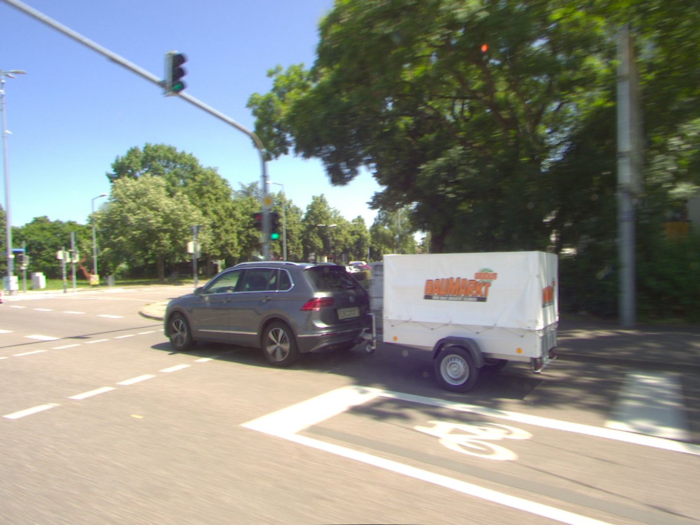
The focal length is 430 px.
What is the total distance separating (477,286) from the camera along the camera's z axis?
5.24 m

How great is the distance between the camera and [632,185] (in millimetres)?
7989

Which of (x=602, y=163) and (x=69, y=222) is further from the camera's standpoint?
(x=69, y=222)

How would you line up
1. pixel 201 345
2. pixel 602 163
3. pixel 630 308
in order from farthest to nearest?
pixel 602 163 > pixel 630 308 > pixel 201 345

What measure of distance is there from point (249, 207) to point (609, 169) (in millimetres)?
61057

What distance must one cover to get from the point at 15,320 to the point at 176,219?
114 ft

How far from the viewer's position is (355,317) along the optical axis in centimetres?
671

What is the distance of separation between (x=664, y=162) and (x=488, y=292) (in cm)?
835

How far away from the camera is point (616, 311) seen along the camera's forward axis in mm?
9573

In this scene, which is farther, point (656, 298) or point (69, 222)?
point (69, 222)

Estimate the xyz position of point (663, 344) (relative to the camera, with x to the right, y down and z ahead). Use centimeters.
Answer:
(547, 138, 724)

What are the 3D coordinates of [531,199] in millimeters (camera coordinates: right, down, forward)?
(4436, -1485, 10321)

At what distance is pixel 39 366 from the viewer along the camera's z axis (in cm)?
712

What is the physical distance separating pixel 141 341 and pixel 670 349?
33.4ft

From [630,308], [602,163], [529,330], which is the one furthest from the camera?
[602,163]

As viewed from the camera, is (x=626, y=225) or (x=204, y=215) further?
(x=204, y=215)

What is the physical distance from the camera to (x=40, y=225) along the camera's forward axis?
251 ft

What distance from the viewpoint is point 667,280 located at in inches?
354

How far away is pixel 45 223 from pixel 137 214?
46.1m

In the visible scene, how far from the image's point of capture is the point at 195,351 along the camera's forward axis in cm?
821

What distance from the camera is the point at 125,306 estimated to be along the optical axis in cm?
1987

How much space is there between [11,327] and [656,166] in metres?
17.8

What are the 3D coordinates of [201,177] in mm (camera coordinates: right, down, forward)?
(-20279, -11223, 60253)
